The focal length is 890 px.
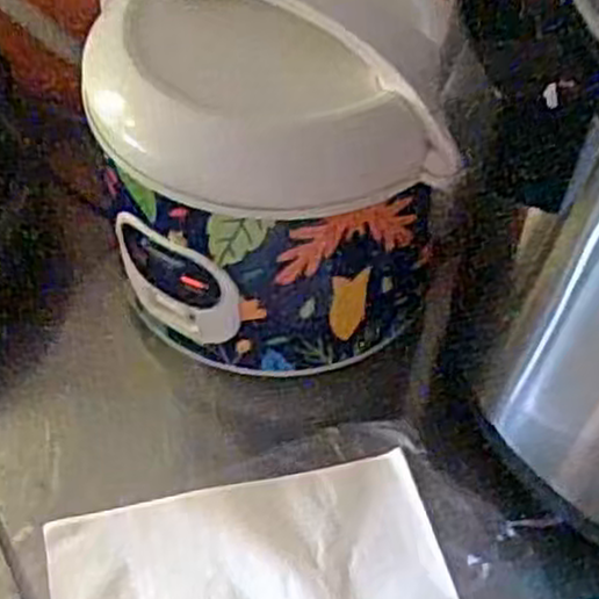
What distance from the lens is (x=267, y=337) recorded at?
60.2 centimetres

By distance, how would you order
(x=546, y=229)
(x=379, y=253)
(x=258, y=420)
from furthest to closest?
(x=258, y=420) > (x=379, y=253) > (x=546, y=229)

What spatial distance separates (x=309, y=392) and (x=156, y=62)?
0.251 m

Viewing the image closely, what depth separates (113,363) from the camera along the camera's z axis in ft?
2.251

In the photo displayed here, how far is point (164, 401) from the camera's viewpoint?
662 mm

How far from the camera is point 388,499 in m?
0.594

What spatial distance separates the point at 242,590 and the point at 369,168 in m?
0.274

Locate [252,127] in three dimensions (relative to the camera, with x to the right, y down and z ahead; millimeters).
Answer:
(-28, -101, 529)

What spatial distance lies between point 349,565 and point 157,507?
0.134 m

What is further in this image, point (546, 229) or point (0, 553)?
point (0, 553)

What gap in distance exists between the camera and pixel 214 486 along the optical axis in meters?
0.606

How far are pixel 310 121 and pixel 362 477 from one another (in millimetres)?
241

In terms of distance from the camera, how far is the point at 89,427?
25.42 inches

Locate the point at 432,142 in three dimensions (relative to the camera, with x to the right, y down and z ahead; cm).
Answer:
(7.6, -9.0, 52.0)

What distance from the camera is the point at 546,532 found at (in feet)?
1.856

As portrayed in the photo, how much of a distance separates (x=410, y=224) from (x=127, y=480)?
261 mm

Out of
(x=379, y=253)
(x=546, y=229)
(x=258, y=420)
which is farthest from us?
(x=258, y=420)

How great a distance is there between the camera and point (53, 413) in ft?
2.137

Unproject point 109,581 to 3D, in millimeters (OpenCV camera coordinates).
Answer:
(-122, 180, 558)

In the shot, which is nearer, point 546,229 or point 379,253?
point 546,229

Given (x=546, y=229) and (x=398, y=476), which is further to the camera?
(x=398, y=476)

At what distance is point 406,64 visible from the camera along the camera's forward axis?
21.94 inches

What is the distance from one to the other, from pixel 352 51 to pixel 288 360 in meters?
0.211
